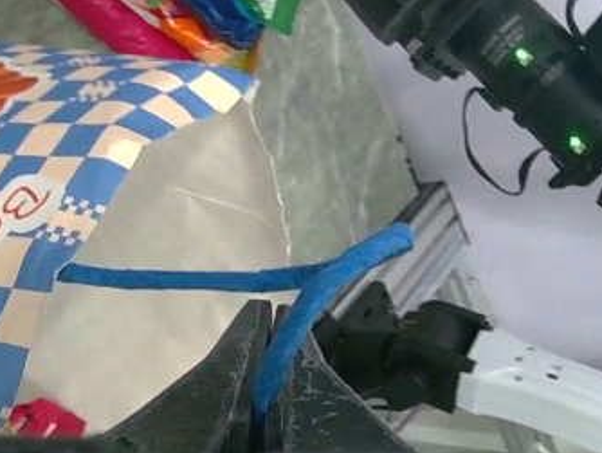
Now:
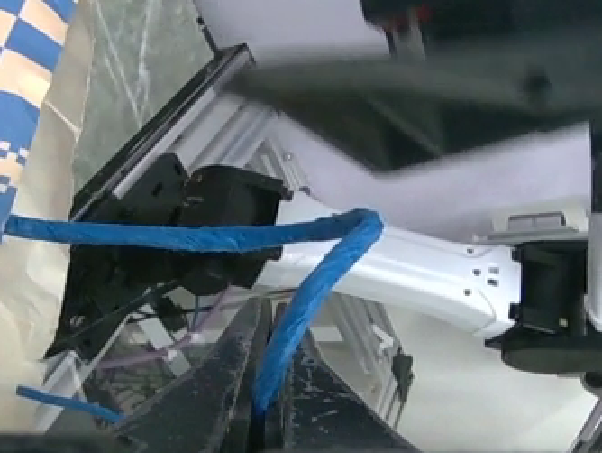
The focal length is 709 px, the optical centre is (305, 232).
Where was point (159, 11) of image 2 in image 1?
[378, 158]
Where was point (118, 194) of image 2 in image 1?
[336, 316]
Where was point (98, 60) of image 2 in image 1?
[329, 202]
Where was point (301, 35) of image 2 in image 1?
[497, 178]
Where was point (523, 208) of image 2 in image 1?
out of view
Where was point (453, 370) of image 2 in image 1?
out of view
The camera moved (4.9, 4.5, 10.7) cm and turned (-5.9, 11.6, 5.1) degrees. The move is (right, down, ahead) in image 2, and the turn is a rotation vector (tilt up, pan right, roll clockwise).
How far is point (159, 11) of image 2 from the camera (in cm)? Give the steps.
In image 1: (378, 158)
Lens distortion: small
With the camera's turn undone = (378, 158) rotated by (5.9, -11.6, -5.1) degrees = (224, 83)
Disparity in y = 83 - 11 = 72 px
Pixels from centre = 83 - 232 = -149 px
Depth = (focal length * move down - pixels from centre * move ahead) / disparity = (709 * 4.5 - (-149) * 10.7) / 72 = (3190.5 - (-1594.3)) / 72 = 4784.8 / 72 = 66.5 cm
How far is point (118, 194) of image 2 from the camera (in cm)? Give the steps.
In image 1: (336, 316)
Lens distortion: small
With the camera's turn undone = (336, 316) rotated by (5.9, -11.6, -5.1) degrees = (196, 246)
Disparity in x = 196 - 118 = 78 px
Pixels from centre = 196 - 305 = -109 px
Depth = (focal length * move right - pixels from centre * move ahead) / disparity = (709 * 4.9 - (-109) * 10.7) / 78 = (3474.1 - (-1166.3)) / 78 = 4640.4 / 78 = 59.5 cm
